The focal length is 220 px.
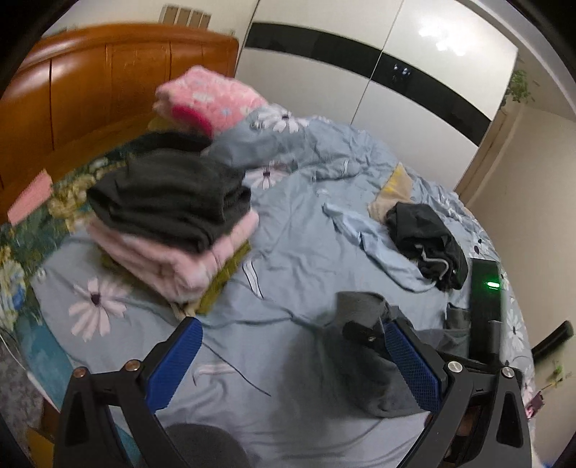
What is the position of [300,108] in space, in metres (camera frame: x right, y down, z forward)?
(0.075, -1.142, 1.526)

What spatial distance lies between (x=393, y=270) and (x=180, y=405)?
0.532 m

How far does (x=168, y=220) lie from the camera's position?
246 mm

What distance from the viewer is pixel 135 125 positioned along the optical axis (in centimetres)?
73.5

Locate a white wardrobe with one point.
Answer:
(378, 65)

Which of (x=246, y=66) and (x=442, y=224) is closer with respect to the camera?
(x=442, y=224)

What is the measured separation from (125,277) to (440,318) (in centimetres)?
70.6

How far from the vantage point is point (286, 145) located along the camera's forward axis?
2.114 feet

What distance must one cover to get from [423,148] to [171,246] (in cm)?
187.0

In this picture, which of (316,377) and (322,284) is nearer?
(316,377)

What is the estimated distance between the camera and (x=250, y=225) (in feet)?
1.325

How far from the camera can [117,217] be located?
0.229m

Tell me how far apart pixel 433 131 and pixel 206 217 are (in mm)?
1836

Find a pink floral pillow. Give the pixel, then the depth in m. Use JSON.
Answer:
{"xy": [205, 97], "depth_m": 0.475}

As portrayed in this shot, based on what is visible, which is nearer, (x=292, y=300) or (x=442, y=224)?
(x=292, y=300)

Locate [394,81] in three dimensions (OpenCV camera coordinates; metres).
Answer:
(0.774, -1.255, 1.149)

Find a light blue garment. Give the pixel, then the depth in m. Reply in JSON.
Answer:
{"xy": [364, 234], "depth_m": 0.556}

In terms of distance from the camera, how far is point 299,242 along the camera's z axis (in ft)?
1.719

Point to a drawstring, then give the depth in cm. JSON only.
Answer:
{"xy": [442, 260], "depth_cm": 48.7}

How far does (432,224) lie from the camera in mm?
527

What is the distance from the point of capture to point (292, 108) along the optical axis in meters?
1.542

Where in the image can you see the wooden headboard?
[90, 90]
